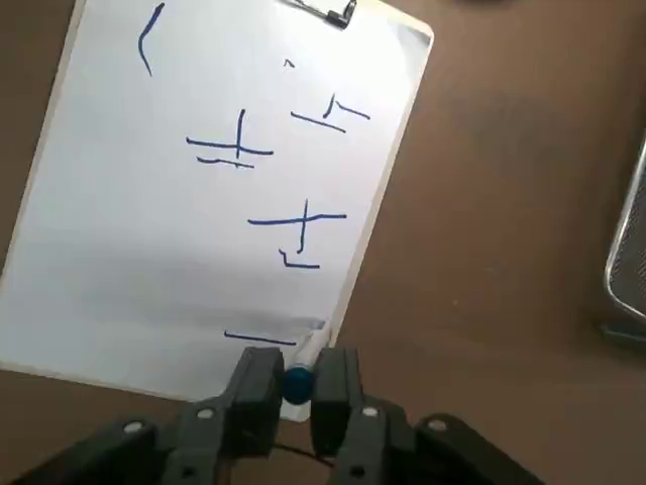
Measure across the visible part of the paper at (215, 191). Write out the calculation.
True size ≈ 21.9 cm
Endpoints: (40, 142), (368, 234)
Size in the image = √((368 − 40)² + (234 − 142)²) = 341 px
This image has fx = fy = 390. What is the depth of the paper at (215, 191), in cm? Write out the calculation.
Distance = focal length × true size ÷ size in the image = 390 × 21.9 ÷ 341 = 25.0 cm
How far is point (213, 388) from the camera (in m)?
0.28
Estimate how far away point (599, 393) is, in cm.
36.1
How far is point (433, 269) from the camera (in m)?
0.31
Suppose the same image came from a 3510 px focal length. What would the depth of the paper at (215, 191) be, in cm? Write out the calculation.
Distance = focal length × true size ÷ size in the image = 3510 × 21.9 ÷ 341 = 225.4 cm
